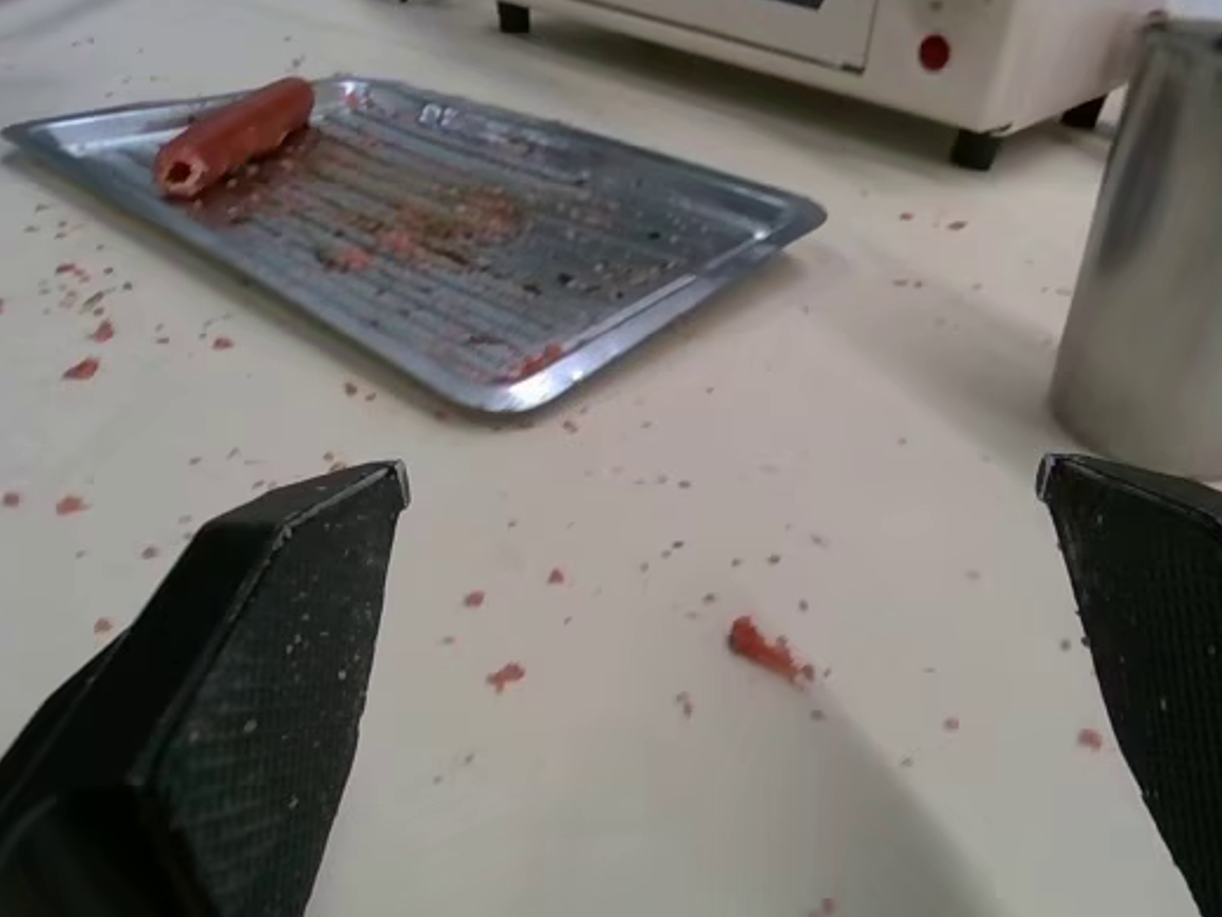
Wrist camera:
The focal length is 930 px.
- Report the depth value at the sausage at (x=233, y=135). I need it in centimeters. Just the number.
= 30.6
- I'm about to grab the sausage at (x=233, y=135). How wide is it? I need it in centimeters. Just the number.
= 2.1
